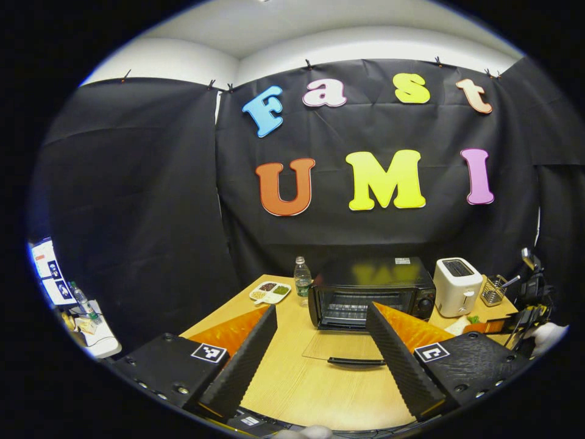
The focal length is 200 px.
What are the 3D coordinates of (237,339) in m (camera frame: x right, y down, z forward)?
(-0.035, 0.076, 0.088)

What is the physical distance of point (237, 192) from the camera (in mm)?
982

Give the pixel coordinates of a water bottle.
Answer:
[302, 279]

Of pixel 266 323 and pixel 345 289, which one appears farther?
pixel 345 289

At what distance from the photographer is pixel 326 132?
2.642ft

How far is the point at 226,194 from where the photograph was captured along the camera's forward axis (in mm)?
996

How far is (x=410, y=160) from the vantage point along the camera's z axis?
68.4 centimetres

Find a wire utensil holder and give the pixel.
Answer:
(492, 291)

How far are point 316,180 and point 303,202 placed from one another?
130mm

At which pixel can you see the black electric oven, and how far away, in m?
(372, 291), 0.398 m

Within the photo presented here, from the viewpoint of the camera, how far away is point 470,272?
1.226 ft

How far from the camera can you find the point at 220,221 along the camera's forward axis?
1.00 meters

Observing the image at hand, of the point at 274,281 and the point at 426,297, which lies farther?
the point at 274,281

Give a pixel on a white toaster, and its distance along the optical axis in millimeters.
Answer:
[456, 285], 350 millimeters

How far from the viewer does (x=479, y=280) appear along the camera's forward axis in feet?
1.04

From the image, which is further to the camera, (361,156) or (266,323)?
(361,156)

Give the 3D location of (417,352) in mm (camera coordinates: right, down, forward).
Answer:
(53, 69, 54)

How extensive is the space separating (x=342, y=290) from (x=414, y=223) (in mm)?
502

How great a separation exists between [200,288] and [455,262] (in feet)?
3.72

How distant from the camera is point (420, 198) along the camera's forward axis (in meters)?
0.69

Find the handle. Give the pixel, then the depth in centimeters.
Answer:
(357, 361), 32.1 centimeters

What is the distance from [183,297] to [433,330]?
1043 mm
